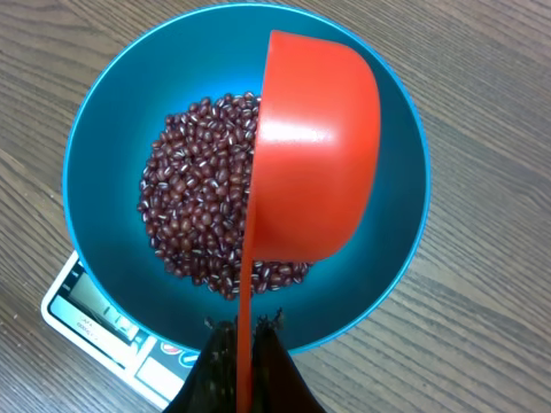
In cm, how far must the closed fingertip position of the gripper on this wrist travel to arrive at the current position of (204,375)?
3.2

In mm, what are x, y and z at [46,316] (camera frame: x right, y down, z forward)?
(-151, 72, 235)

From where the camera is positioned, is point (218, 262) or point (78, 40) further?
point (78, 40)

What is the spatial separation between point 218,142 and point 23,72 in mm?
187

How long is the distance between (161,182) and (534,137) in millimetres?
271

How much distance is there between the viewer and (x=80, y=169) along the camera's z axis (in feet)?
0.558

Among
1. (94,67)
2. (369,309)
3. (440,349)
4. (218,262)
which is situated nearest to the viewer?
(369,309)

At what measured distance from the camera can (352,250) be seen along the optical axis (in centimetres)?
21.2

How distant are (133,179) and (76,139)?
0.161ft

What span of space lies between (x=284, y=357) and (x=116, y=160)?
16.2cm

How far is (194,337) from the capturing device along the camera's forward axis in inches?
6.40

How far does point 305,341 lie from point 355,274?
5.0cm

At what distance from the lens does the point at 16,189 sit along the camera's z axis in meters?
0.262

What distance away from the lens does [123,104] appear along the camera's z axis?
18.9 centimetres

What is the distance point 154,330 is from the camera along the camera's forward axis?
154 mm

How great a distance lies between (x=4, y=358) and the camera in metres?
0.244

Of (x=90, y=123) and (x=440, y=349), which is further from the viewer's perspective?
(x=440, y=349)

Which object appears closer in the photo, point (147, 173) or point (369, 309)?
point (369, 309)

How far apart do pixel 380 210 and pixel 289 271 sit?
6.0 cm

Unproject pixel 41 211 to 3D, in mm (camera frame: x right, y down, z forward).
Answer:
(-170, 4, 261)

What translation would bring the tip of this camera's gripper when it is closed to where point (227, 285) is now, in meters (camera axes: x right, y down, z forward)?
(-0.021, 0.010, 0.115)

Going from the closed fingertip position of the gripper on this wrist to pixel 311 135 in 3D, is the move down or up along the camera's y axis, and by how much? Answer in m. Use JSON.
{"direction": "up", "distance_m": 0.053}

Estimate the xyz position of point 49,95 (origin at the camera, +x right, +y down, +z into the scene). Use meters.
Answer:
(-0.174, -0.085, 0.275)

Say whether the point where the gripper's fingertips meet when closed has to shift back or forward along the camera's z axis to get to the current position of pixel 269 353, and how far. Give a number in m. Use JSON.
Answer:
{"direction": "back", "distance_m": 0.022}

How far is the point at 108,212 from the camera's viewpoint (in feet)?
0.619

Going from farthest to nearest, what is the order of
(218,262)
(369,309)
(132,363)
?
(132,363) > (218,262) > (369,309)

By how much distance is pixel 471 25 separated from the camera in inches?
11.79
